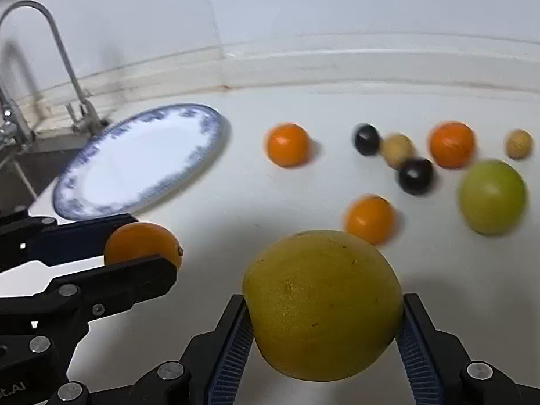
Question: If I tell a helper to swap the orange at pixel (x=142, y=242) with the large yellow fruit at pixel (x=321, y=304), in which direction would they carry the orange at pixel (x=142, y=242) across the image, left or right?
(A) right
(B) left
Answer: (A)

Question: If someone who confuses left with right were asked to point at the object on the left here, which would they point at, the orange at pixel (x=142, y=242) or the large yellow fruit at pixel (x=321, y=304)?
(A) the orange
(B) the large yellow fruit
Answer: (B)

